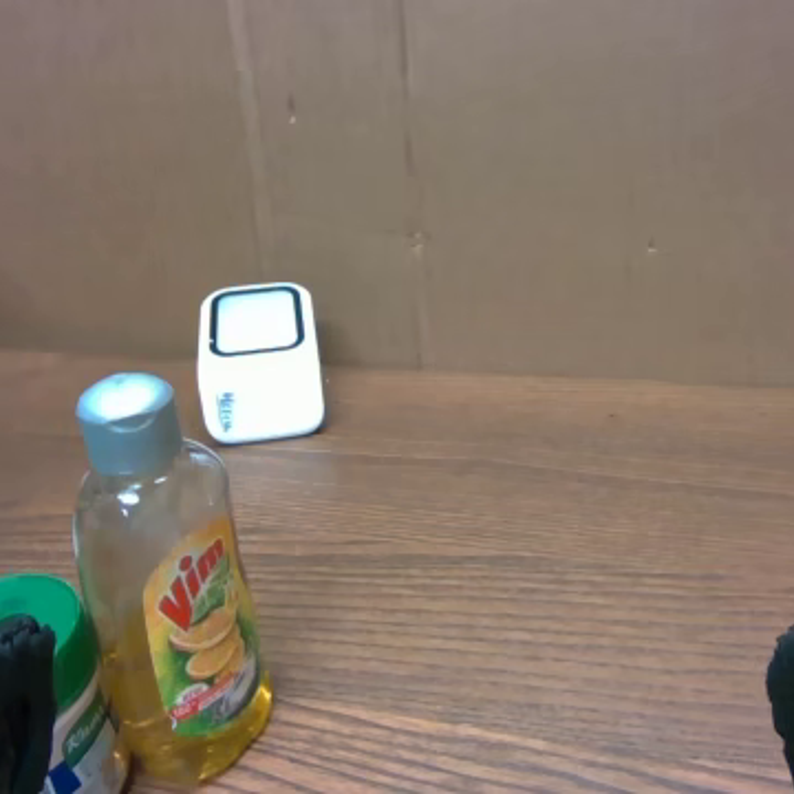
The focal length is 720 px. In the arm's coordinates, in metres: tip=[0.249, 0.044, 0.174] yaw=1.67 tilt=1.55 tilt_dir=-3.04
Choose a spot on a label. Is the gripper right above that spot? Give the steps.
Label: pixel (199, 614)
Spot straight below the gripper: below the picture
Gap right in the picture ≈ -0.090 m
Gap up in the picture ≈ 0.130 m
Picture right, in the arm's axes = (cos(yaw), sin(yaw)) = (cos(1.67), sin(1.67)) = (-0.099, 0.995)
Picture up, in the arm's axes = (-sin(yaw), cos(yaw)) = (-0.995, -0.099)
Move = gap right * picture right + gap up * picture up = -0.090 * (-0.099, 0.995) + 0.130 * (-0.995, -0.099) = (-0.120, -0.102) m
Goal = tip + move = (0.249, 0.044) + (-0.120, -0.102) = (0.129, -0.058) m
Distance to move = sqrt((-0.120)^2 + (-0.102)^2) = 0.157 m
Lined up (within 0.02 m)? 0.157 >= 0.02, so no
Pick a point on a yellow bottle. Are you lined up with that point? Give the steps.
Yellow bottle: pixel (164, 587)
Spot straight below the gripper: below the picture
Gap right in the picture ≈ -0.097 m
Gap up in the picture ≈ 0.123 m
Picture right, in the arm's axes = (cos(yaw), sin(yaw)) = (cos(1.67), sin(1.67)) = (-0.099, 0.995)
Picture up, in the arm's axes = (-sin(yaw), cos(yaw)) = (-0.995, -0.099)
Move = gap right * picture right + gap up * picture up = -0.097 * (-0.099, 0.995) + 0.123 * (-0.995, -0.099) = (-0.113, -0.109) m
Goal = tip + move = (0.249, 0.044) + (-0.113, -0.109) = (0.136, -0.065) m
Distance to move = sqrt((-0.113)^2 + (-0.109)^2) = 0.157 m
Lined up (within 0.02 m)? 0.157 >= 0.02, so no
